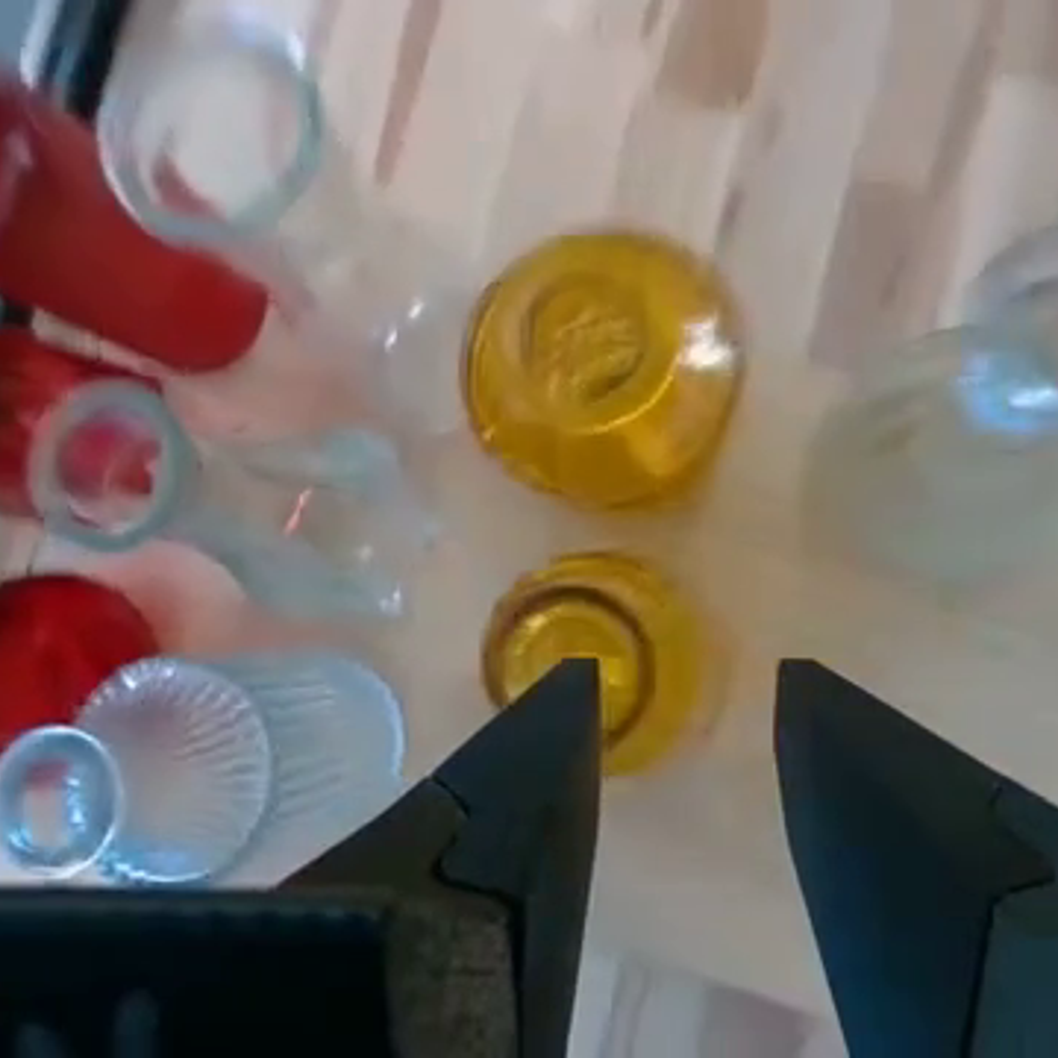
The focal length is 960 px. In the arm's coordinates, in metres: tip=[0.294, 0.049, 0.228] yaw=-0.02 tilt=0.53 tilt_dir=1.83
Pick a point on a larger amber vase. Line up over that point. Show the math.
Larger amber vase: at (606, 365)
Going straight down, the gripper lands at: (755, 696)
Error right in the image ≈ -0.028 m
Error up in the image ≈ 0.075 m
Image right, in the arm's axes = (cos(yaw), sin(yaw)) = (cos(-0.02), sin(-0.02)) = (1.000, -0.020)
Image up, in the arm's axes = (-sin(yaw), cos(yaw)) = (0.020, 1.000)
Move = error right × image right + error up × image up = -0.028 × (1.000, -0.020) + 0.075 × (0.020, 1.000) = (-0.026, 0.076) m
Target = tip + move = (0.294, 0.049) + (-0.026, 0.076) = (0.268, 0.125) m
Distance to move = √((-0.026)² + 0.076²) = 0.080 m
Already lined up (within 0.02 m)? 0.080 ≥ 0.02, so no
